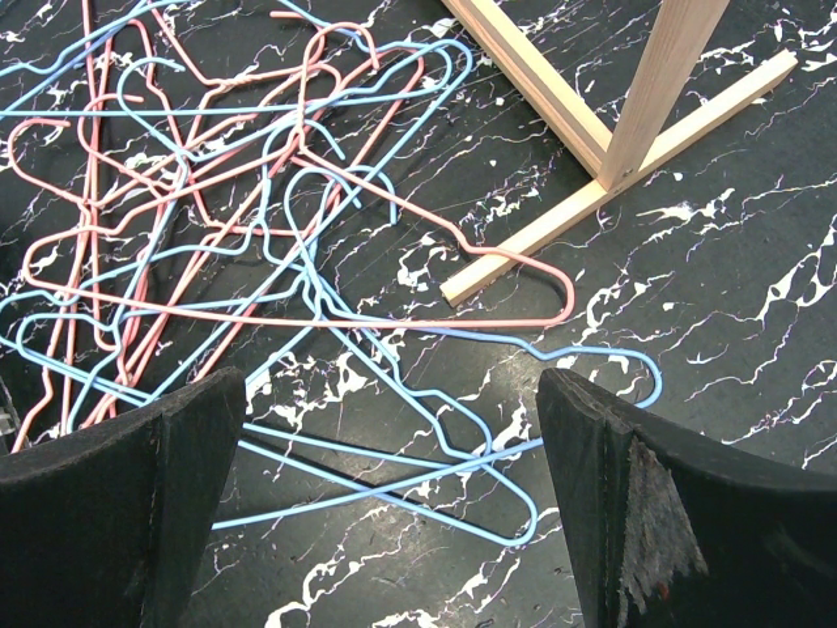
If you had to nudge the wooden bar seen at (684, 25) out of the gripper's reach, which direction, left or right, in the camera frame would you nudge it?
right

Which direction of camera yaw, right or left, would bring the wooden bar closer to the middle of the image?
right

